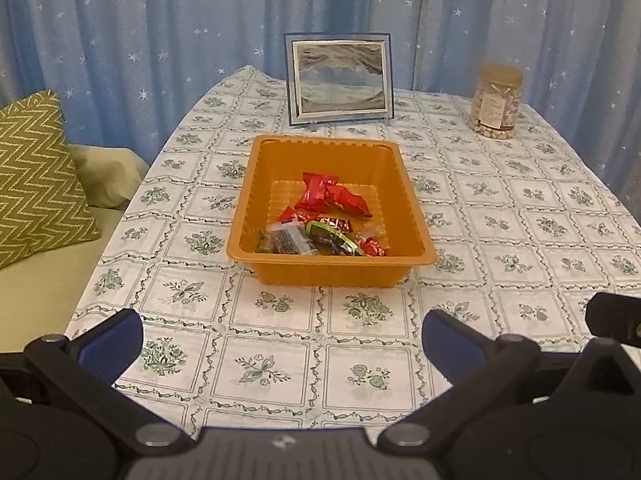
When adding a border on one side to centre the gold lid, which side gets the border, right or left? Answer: Right.
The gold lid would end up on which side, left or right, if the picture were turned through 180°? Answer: Left.
